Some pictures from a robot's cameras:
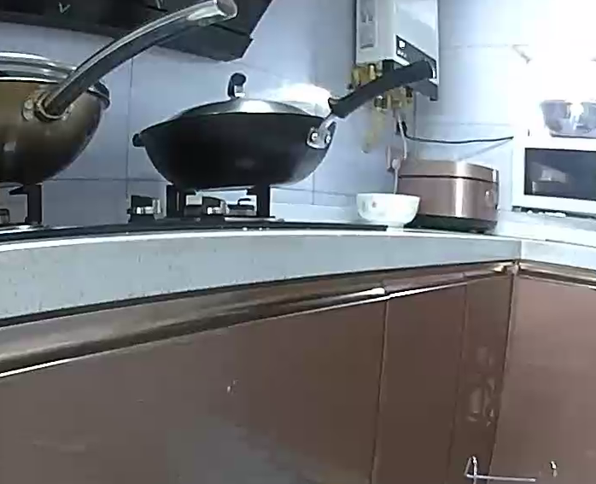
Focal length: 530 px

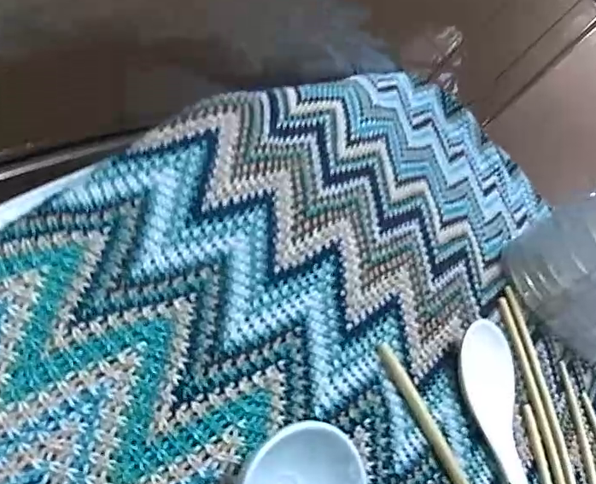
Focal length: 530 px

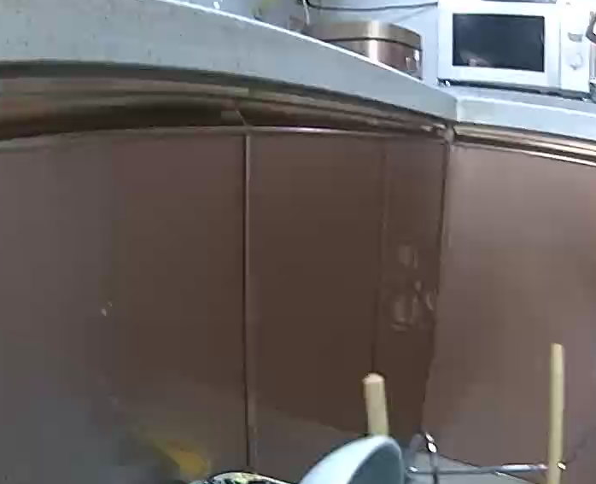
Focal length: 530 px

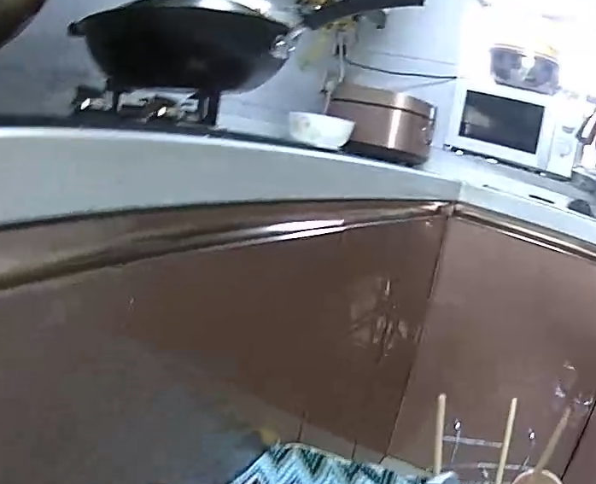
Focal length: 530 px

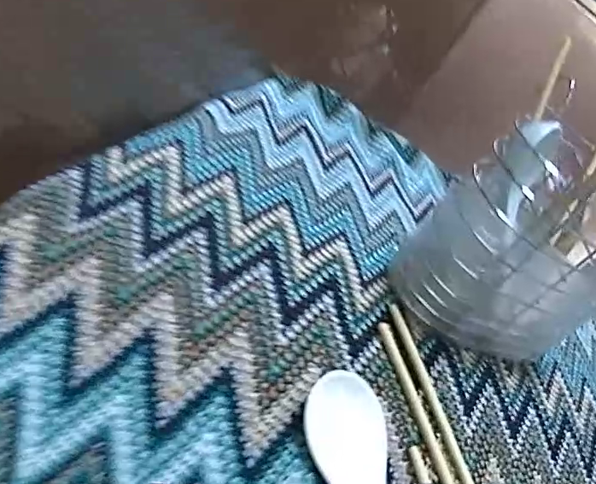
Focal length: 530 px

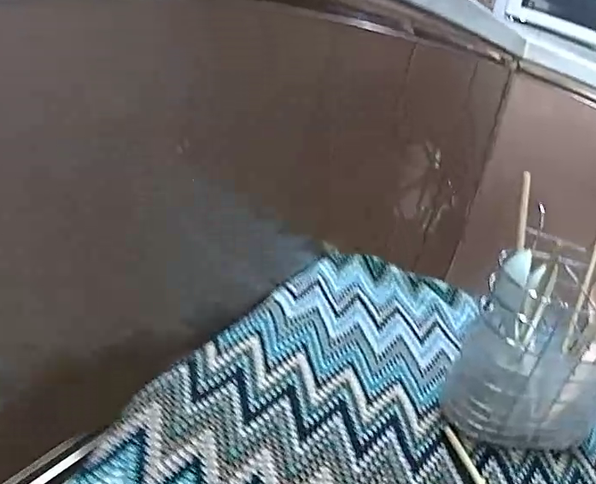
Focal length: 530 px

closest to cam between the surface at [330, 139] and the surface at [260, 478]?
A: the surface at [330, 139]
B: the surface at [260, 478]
B: the surface at [260, 478]
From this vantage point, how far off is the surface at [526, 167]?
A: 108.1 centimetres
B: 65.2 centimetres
A: 108.1 centimetres
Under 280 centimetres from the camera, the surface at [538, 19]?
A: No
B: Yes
B: Yes
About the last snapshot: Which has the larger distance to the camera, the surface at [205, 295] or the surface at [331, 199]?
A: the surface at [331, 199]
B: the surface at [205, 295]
A: the surface at [331, 199]
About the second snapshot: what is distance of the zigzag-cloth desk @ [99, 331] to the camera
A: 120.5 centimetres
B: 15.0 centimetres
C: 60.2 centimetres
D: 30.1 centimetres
B: 15.0 centimetres
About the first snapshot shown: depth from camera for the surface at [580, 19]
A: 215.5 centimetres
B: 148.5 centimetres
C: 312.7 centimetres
B: 148.5 centimetres
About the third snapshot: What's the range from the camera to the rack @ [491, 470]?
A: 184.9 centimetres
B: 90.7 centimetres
B: 90.7 centimetres
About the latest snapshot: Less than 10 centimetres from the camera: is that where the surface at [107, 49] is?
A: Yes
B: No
B: No
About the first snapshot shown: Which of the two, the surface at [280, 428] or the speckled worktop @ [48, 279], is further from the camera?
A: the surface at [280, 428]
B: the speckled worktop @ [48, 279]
A: the surface at [280, 428]
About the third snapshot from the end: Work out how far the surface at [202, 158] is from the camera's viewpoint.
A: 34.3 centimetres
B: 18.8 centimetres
A: 34.3 centimetres
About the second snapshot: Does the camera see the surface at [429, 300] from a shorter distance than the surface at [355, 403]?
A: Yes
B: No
B: No
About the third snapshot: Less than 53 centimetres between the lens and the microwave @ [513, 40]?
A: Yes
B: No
B: No
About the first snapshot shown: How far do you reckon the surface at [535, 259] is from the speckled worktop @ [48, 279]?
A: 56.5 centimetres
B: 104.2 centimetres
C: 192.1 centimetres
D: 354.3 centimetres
B: 104.2 centimetres
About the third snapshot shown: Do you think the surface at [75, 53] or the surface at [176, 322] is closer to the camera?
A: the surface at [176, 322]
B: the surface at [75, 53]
B: the surface at [75, 53]
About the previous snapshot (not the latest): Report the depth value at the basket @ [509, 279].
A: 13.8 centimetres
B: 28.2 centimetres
B: 28.2 centimetres
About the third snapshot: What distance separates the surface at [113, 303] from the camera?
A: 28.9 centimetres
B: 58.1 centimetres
A: 28.9 centimetres
